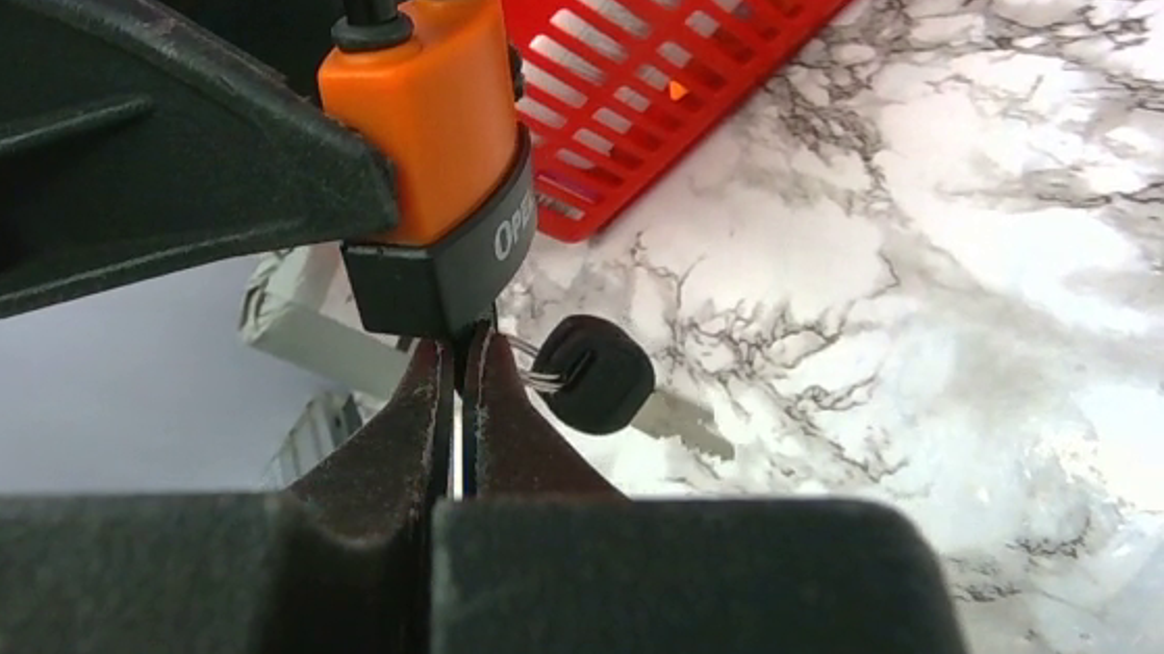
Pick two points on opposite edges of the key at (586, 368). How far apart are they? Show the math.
True size ~ 2.5 cm
Edges: (551, 333), (633, 416)
Apparent size = sqrt((633 - 551)**2 + (416 - 333)**2) = 117 px
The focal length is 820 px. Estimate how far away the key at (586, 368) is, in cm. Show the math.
Depth = focal length * true size / apparent size = 820 * 2.5 / 117 = 17.5 cm
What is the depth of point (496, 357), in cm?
13.2
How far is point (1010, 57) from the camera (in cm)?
28.9
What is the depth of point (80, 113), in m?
0.112
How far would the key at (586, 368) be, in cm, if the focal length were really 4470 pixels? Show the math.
Depth = focal length * true size / apparent size = 4470 * 2.5 / 117 = 95.5 cm
